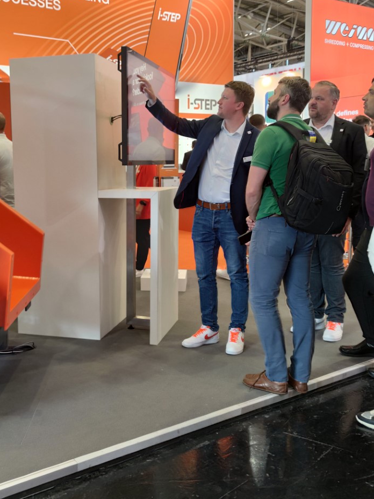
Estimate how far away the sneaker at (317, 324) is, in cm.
418.1
